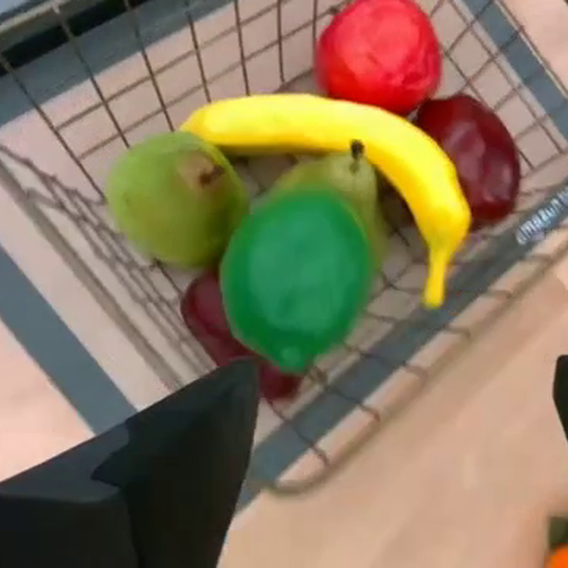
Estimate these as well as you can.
If the banana were picked up and set down at the pear, which way would it have moved across the image: left or right?
Left.
Which vertical direction in the frame moves the gripper away from the red apple?
Down.
Relative to the gripper, is the dark red fruit @ (477, 150) positioned on the left or the right in this image?
Right.
which way would the red apple have to go, left or right, to be in the middle of the frame horizontally?
Left.
